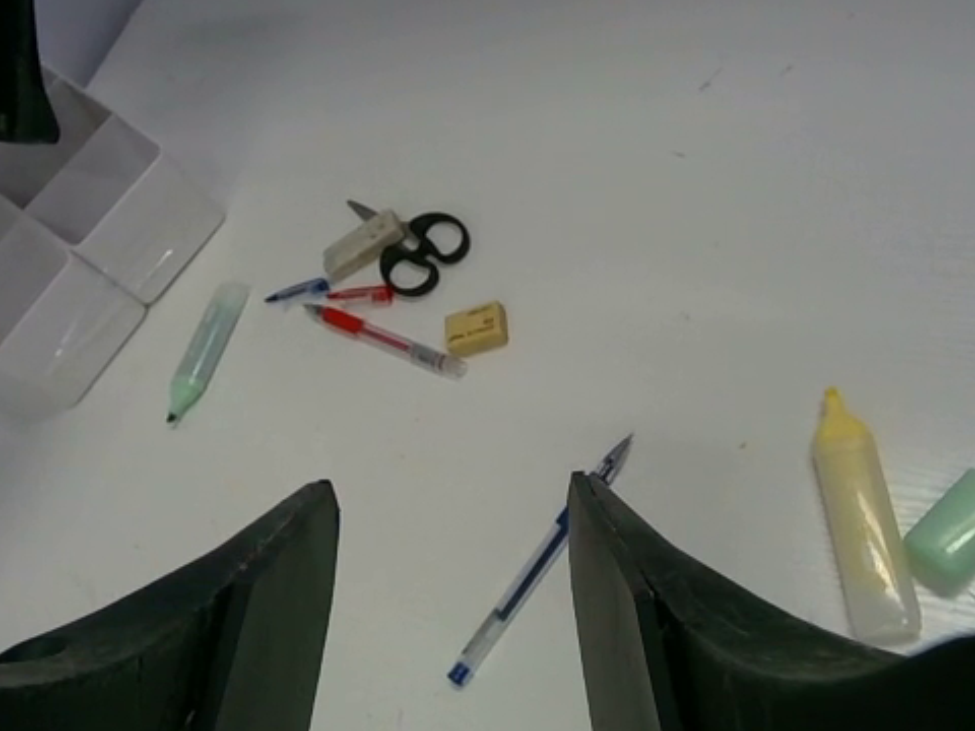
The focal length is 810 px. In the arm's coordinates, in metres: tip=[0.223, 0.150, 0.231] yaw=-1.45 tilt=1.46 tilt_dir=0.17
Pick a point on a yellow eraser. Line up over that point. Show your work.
Yellow eraser: pixel (478, 329)
Spot straight below the gripper: (696, 708)
Error right in the picture ≈ -0.082 m
Error up in the picture ≈ 0.197 m
Picture right, in the arm's axes = (cos(yaw), sin(yaw)) = (cos(-1.45), sin(-1.45)) = (0.121, -0.993)
Picture up, in the arm's axes = (-sin(yaw), cos(yaw)) = (0.993, 0.121)
Move = error right * picture right + error up * picture up = -0.082 * (0.121, -0.993) + 0.197 * (0.993, 0.121) = (0.186, 0.105) m
New position = tip + move = (0.223, 0.150) + (0.186, 0.105) = (0.409, 0.255) m
Length of the move = sqrt(0.186^2 + 0.105^2) = 0.214 m
Lined up before moving (within 0.02 m)? 0.214 >= 0.02, so no
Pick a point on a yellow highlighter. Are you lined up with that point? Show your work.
Yellow highlighter: pixel (884, 610)
Spot straight below the gripper: (696, 708)
Error right in the picture ≈ 0.076 m
Error up in the picture ≈ 0.025 m
Picture right, in the arm's axes = (cos(yaw), sin(yaw)) = (cos(-1.45), sin(-1.45)) = (0.121, -0.993)
Picture up, in the arm's axes = (-sin(yaw), cos(yaw)) = (0.993, 0.121)
Move = error right * picture right + error up * picture up = 0.076 * (0.121, -0.993) + 0.025 * (0.993, 0.121) = (0.034, -0.072) m
New position = tip + move = (0.223, 0.150) + (0.034, -0.072) = (0.257, 0.078) m
Length of the move = sqrt(0.034^2 + (-0.072)^2) = 0.080 m
Lined up (within 0.02 m)? 0.080 >= 0.02, so no
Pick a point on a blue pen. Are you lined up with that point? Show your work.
Blue pen: pixel (490, 630)
Spot straight below the gripper: (696, 708)
Error right in the picture ≈ -0.086 m
Error up in the picture ≈ 0.041 m
Picture right, in the arm's axes = (cos(yaw), sin(yaw)) = (cos(-1.45), sin(-1.45)) = (0.121, -0.993)
Picture up, in the arm's axes = (-sin(yaw), cos(yaw)) = (0.993, 0.121)
Move = error right * picture right + error up * picture up = -0.086 * (0.121, -0.993) + 0.041 * (0.993, 0.121) = (0.030, 0.090) m
New position = tip + move = (0.223, 0.150) + (0.030, 0.090) = (0.253, 0.240) m
Length of the move = sqrt(0.030^2 + 0.090^2) = 0.095 m
Lined up (within 0.02 m)? 0.095 >= 0.02, so no
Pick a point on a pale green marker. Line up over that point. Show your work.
Pale green marker: pixel (220, 319)
Spot straight below the gripper: (696, 708)
Error right in the picture ≈ -0.267 m
Error up in the picture ≈ 0.264 m
Picture right, in the arm's axes = (cos(yaw), sin(yaw)) = (cos(-1.45), sin(-1.45)) = (0.121, -0.993)
Picture up, in the arm's axes = (-sin(yaw), cos(yaw)) = (0.993, 0.121)
Move = error right * picture right + error up * picture up = -0.267 * (0.121, -0.993) + 0.264 * (0.993, 0.121) = (0.230, 0.297) m
New position = tip + move = (0.223, 0.150) + (0.230, 0.297) = (0.453, 0.447) m
Length of the move = sqrt(0.230^2 + 0.297^2) = 0.376 m
Lined up before moving (within 0.02 m)? 0.376 >= 0.02, so no
